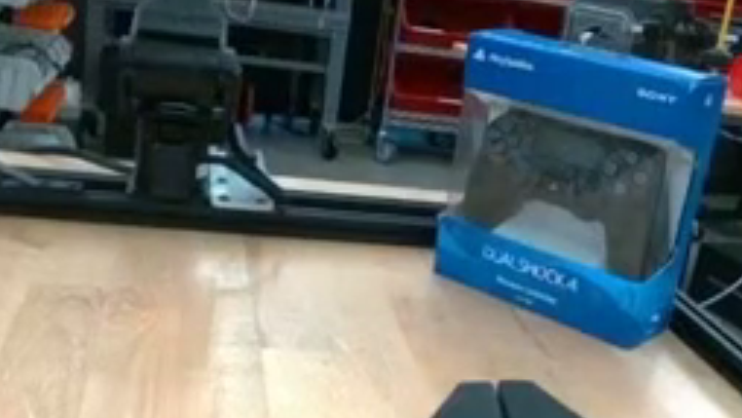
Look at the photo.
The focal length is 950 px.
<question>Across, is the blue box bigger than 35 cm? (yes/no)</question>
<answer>no</answer>
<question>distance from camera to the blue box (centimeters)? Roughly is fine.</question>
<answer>60 cm</answer>
